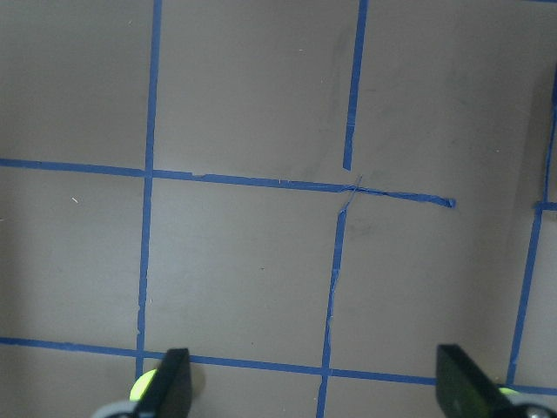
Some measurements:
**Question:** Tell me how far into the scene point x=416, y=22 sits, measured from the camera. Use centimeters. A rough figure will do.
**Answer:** I'd say 47 centimeters.

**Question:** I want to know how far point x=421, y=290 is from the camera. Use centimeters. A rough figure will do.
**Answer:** 51 centimeters from the camera.

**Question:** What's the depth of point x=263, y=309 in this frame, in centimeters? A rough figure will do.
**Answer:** 52 centimeters or so.

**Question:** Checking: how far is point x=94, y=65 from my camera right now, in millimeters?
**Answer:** 490 millimeters, roughly.

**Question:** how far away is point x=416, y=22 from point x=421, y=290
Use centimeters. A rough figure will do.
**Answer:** About 32 centimeters.

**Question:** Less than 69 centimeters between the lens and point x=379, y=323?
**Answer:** yes

